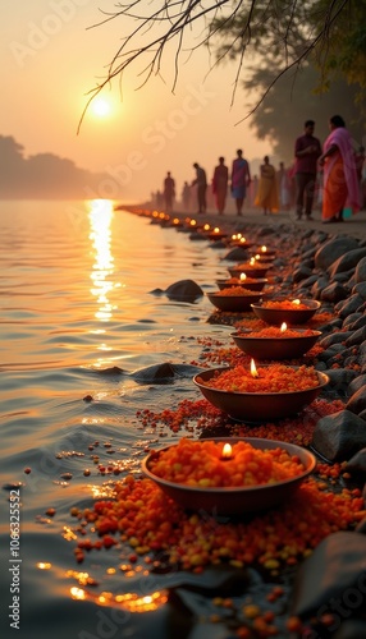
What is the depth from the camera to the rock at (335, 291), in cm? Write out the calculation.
Edges: (320, 293), (348, 293)
Real size across the view ≈ 31.6 cm
Apparent size = 348 − 320 = 28 px
Focal length ≈ 760 px
Depth = focal length × real size ÷ apparent size = 760 × 31.6 ÷ 28 = 857.7 cm
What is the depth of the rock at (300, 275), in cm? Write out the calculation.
Edges: (292, 279), (311, 269)
Real size across the view ≈ 31.5 cm
Apparent size = √((311 − 292)² + (279 − 269)²) = 21 px
Depth = focal length × real size ÷ apparent size = 760 × 31.5 ÷ 21 = 1140.0 cm
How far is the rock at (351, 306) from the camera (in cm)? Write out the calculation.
Edges: (338, 317), (361, 296)
Real size across the view ≈ 31.0 cm
Apparent size = √((361 − 338)² + (317 − 296)²) = 31 px
Depth = focal length × real size ÷ apparent size = 760 × 31.0 ÷ 31 = 760.0 cm
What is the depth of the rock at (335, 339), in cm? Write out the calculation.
Edges: (318, 345), (351, 331)
Real size across the view ≈ 30.8 cm
Apparent size = √((351 − 318)² + (345 − 331)²) = 36 px
Depth = focal length × real size ÷ apparent size = 760 × 30.8 ÷ 36 = 650.2 cm
